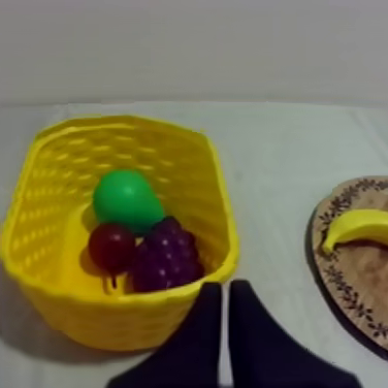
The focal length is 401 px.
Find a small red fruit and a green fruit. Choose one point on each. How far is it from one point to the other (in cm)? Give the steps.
Small red fruit: at (110, 247), depth ≈ 36.2 cm
Green fruit: at (126, 198), depth ≈ 39.7 cm
Difference in the image plane ≈ 4.6 cm
Depth difference = 39.7 - 36.2 = 3.5 cm
Total distance = sqrt(difference in the image plane^2 + depth difference^2) = sqrt(4.6^2 + 3.5^2) = 5.8 cm
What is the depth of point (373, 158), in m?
0.550
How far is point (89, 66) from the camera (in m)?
0.620
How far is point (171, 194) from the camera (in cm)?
43.9
